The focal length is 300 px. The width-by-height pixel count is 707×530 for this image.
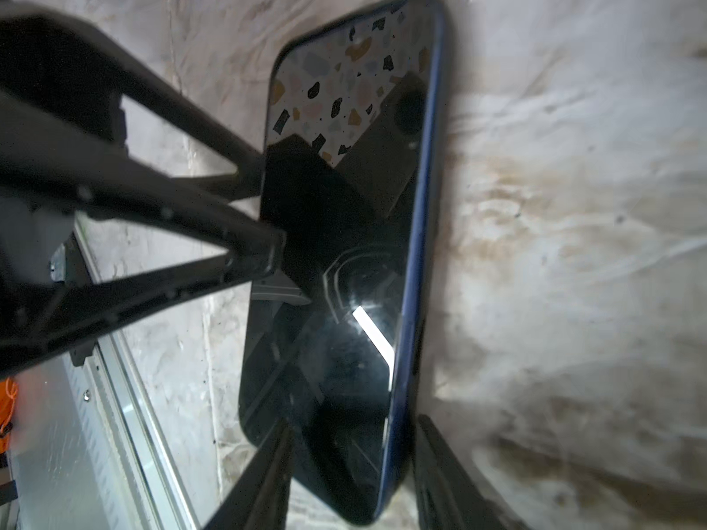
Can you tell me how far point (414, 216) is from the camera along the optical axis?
83 millimetres

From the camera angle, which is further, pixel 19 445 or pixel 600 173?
pixel 19 445

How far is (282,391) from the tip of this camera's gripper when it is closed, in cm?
3.0

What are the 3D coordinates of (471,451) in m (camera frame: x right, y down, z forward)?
(0.035, 0.052, 0.089)

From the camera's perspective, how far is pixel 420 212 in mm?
83

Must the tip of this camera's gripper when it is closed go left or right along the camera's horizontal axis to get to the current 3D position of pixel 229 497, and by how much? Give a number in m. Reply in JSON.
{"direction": "left", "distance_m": 0.025}

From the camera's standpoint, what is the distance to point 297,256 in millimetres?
108

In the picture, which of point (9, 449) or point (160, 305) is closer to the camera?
point (160, 305)

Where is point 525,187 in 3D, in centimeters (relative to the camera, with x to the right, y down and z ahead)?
(4.6, -2.0, 8.0)

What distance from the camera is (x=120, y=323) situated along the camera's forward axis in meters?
0.085

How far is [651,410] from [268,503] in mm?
89

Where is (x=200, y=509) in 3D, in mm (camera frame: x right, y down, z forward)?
(-89, 134, 174)

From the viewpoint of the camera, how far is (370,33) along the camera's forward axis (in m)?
0.092

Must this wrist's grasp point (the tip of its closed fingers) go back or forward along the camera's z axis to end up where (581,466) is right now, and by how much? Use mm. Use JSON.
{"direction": "back", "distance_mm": 20}

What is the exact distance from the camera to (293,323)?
108mm

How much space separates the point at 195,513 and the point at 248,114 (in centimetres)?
21.4

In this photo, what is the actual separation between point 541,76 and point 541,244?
0.041 meters

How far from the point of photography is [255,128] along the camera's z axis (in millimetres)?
142

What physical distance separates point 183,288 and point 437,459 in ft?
0.272

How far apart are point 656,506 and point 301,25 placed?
7.08 inches

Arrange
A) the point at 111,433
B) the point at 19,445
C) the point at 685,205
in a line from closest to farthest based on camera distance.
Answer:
1. the point at 685,205
2. the point at 111,433
3. the point at 19,445

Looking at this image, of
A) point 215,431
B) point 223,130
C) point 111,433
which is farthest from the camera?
point 111,433

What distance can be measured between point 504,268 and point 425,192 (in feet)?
0.098

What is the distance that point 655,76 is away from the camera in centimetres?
6.6

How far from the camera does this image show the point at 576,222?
0.074m

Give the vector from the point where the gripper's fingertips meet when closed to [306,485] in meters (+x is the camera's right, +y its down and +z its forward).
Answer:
(-0.015, 0.020, 0.006)
